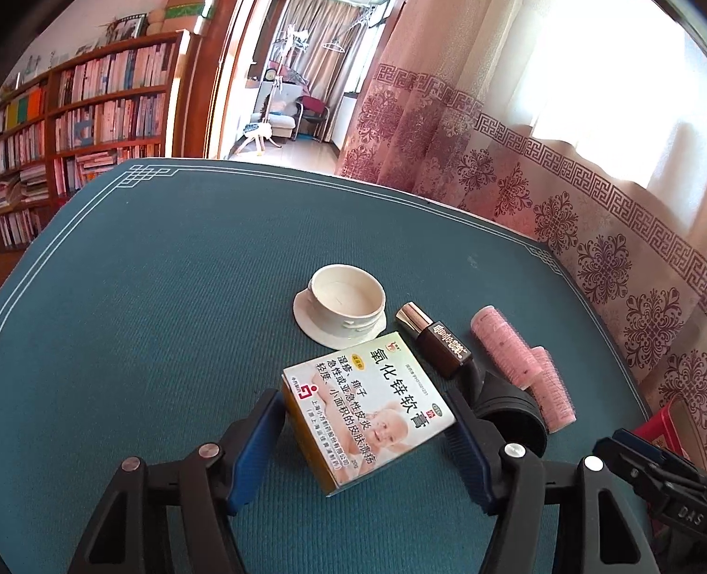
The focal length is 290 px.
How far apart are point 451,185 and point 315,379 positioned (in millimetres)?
665

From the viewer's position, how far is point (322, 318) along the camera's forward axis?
174 mm

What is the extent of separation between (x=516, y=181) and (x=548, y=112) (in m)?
0.199

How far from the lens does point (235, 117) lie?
247.9cm

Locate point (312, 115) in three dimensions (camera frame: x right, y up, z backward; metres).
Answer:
(-0.638, 2.666, -3.857)

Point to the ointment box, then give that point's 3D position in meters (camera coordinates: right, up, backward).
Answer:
(367, 405), at (0.005, -0.039, -0.089)

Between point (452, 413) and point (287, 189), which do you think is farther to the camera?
point (287, 189)

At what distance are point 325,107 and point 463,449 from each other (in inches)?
188.50

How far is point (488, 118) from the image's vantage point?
53.4 cm

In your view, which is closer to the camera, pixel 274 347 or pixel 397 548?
pixel 397 548

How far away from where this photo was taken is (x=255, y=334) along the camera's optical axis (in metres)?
0.167

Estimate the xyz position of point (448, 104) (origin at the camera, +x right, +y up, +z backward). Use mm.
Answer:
(200, 404, -511)

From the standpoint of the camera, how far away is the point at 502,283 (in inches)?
12.21

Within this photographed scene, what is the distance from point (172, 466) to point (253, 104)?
413.3 cm

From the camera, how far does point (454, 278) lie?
11.07 inches

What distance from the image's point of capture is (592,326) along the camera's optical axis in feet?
1.068

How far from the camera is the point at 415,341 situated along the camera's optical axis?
0.191m

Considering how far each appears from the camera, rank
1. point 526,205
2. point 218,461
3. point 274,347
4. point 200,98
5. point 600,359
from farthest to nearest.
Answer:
point 200,98 → point 526,205 → point 600,359 → point 274,347 → point 218,461
